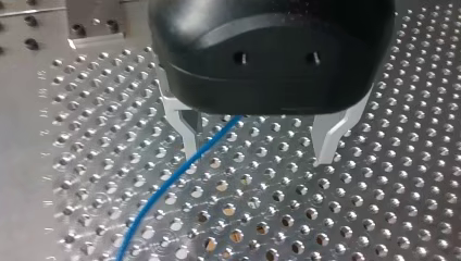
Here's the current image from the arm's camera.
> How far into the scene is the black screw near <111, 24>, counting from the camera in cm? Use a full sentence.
Measured from the camera, the black screw near <111, 24> is 31.3 centimeters away.
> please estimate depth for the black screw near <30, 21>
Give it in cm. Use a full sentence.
The estimated depth of the black screw near <30, 21> from the camera is 31.2 centimeters.
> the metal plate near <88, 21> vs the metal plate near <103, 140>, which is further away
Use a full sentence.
Comparing how far the metal plate near <88, 21> and the metal plate near <103, 140> are from the camera, the farther is the metal plate near <88, 21>.
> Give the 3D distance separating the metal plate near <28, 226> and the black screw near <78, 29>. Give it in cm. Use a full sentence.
A string stretched from the metal plate near <28, 226> to the black screw near <78, 29> would measure 17.9 centimeters.
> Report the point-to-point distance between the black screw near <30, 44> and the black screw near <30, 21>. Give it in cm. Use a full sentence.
Between the black screw near <30, 44> and the black screw near <30, 21>, the distance is 3.2 centimeters.
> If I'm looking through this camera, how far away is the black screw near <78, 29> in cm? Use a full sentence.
In camera coordinates, the black screw near <78, 29> has a depth of 30.5 centimeters.
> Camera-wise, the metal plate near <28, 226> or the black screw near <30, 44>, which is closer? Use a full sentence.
Of the metal plate near <28, 226> and the black screw near <30, 44>, the camera is closer to the metal plate.
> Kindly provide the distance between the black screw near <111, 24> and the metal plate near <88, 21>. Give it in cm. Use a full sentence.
The real-world distance between the black screw near <111, 24> and the metal plate near <88, 21> is approximately 2.3 centimeters.
